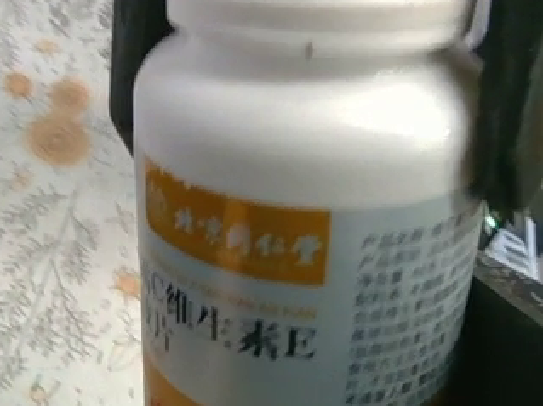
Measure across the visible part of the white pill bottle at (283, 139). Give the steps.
Actual size ≈ 4.1 cm
Edge pixels: (135, 144), (470, 134)
Apparent size = √((470 − 135)² + (144 − 134)²) = 335 px
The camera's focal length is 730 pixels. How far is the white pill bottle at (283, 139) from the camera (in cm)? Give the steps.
Depth = focal length × actual size / apparent size = 730 × 4.1 / 335 = 8.9 cm
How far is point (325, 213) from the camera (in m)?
0.082
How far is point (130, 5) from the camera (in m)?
0.113
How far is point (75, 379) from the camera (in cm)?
43.1
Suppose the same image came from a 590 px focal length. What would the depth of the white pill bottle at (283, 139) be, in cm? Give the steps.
Depth = focal length × actual size / apparent size = 590 × 4.1 / 335 = 7.2 cm
